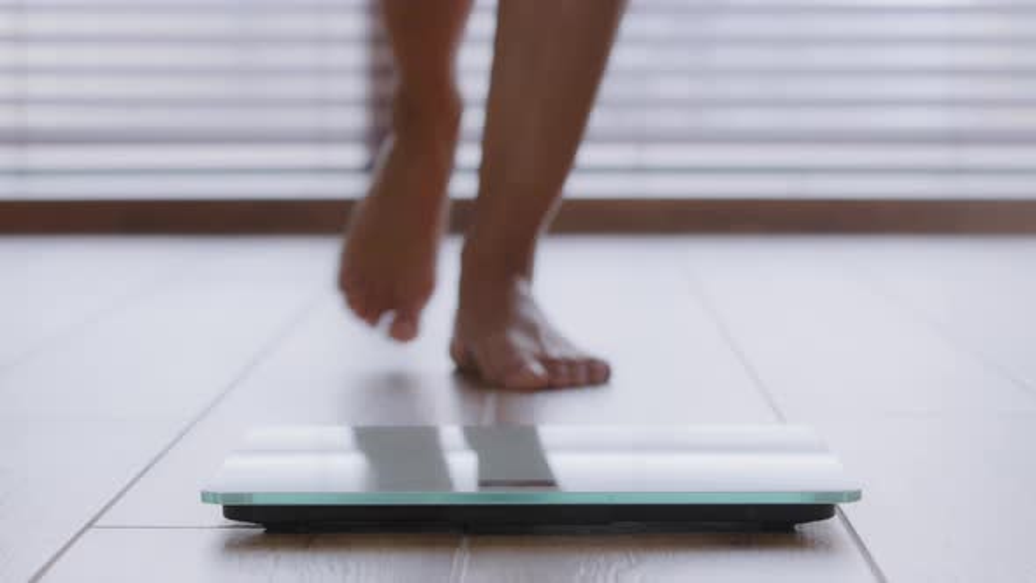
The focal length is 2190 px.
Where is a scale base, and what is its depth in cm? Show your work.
Location: (539, 520)
Edge pixels: (223, 515), (829, 515)
Size in pixels = 829 - 223 = 606 px
True size ≈ 27.6 cm
Depth = focal length · true size / size in pixels = 2190 · 27.6 / 606 = 99.7 cm
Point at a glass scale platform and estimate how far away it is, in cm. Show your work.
Location: (529, 478)
Edge pixels: (213, 478), (850, 478)
Size in pixels = 850 - 213 = 637 px
True size ≈ 29.4 cm
Depth = focal length · true size / size in pixels = 2190 · 29.4 / 637 = 101.1 cm
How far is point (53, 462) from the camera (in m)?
1.104
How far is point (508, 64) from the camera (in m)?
1.254
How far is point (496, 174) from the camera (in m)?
1.285
